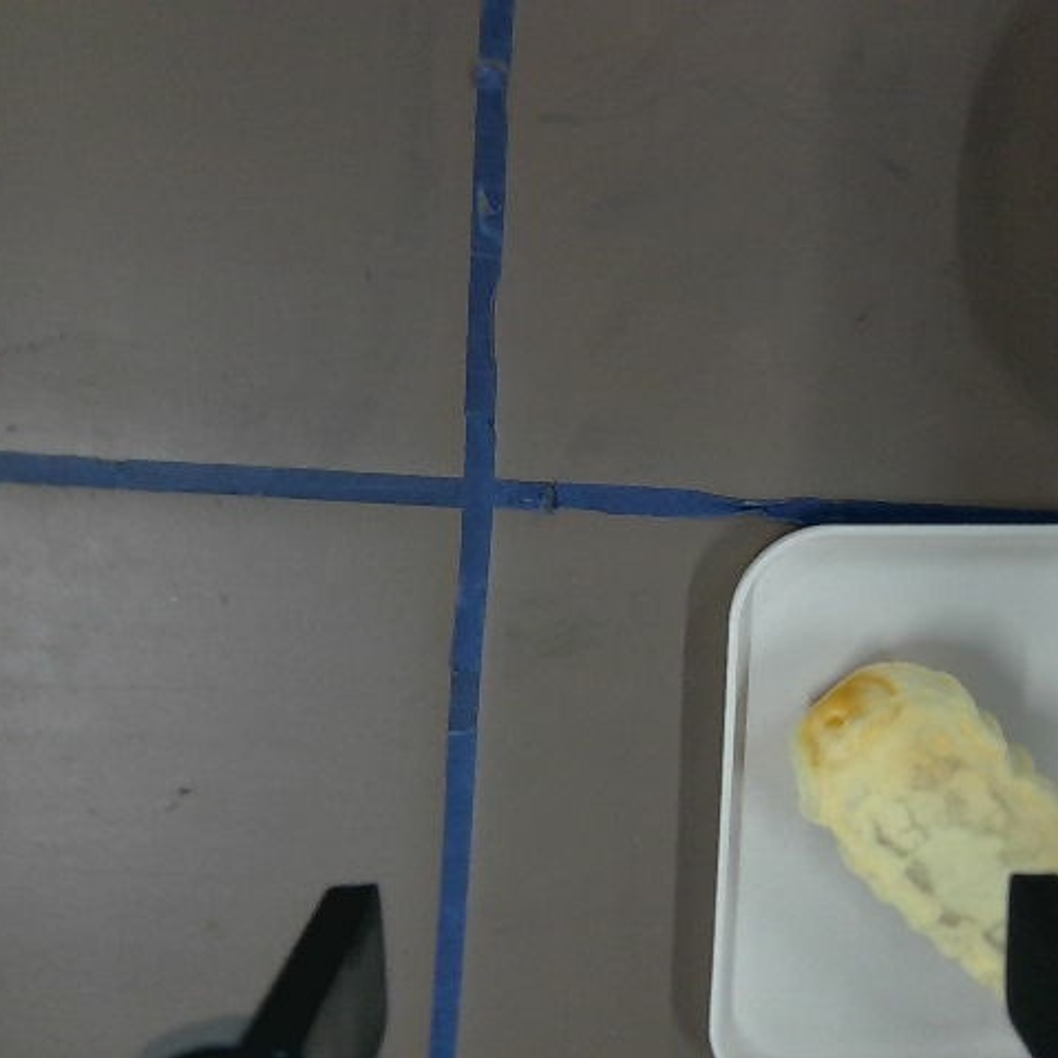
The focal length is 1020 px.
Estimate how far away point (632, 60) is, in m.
0.318
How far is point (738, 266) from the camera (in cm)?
33.4
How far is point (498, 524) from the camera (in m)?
0.342
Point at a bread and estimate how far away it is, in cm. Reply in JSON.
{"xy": [933, 807], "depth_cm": 33.1}
